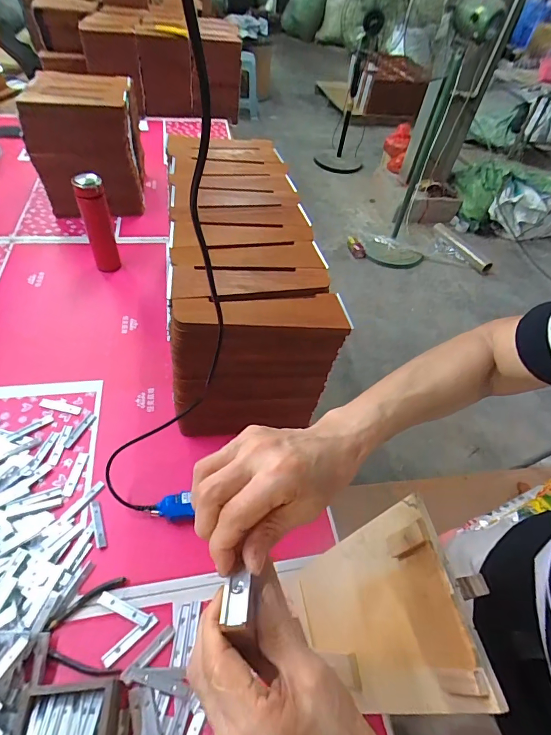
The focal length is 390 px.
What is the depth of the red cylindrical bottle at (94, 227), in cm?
96.4
